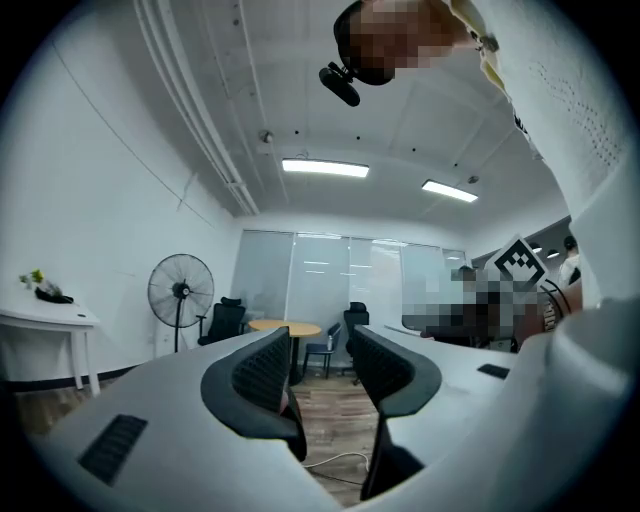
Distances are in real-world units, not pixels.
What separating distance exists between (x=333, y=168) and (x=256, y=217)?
2301 mm

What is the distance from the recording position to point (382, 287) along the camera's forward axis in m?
3.04

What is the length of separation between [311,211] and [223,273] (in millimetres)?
2526

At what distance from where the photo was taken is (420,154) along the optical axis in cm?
249.1

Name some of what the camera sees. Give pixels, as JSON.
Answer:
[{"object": "standing fan", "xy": [180, 291]}, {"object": "round table", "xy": [304, 329]}, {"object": "desk", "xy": [45, 318]}]

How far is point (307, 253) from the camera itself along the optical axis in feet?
10.79

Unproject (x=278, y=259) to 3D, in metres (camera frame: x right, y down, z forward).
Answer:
(-0.914, 0.163, 3.242)

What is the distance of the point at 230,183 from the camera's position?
97.26 inches

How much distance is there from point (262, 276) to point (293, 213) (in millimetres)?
1670

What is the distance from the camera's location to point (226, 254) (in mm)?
3161

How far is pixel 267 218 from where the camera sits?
3.54m

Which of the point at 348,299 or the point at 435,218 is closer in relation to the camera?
the point at 348,299

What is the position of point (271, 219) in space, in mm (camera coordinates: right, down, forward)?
(-1184, -796, 3536)

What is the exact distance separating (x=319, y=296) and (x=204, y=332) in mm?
2317

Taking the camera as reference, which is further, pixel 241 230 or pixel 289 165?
pixel 241 230

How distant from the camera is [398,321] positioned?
9.167ft

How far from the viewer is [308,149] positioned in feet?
9.60

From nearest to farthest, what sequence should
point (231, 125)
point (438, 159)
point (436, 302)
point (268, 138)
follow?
1. point (268, 138)
2. point (231, 125)
3. point (438, 159)
4. point (436, 302)
